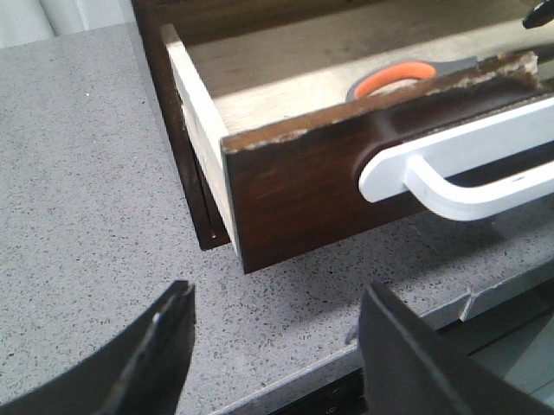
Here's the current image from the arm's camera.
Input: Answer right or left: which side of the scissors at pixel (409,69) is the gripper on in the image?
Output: left
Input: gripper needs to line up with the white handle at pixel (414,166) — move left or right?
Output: right
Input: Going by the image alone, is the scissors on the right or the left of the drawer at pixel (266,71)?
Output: right
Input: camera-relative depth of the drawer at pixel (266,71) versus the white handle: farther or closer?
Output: farther
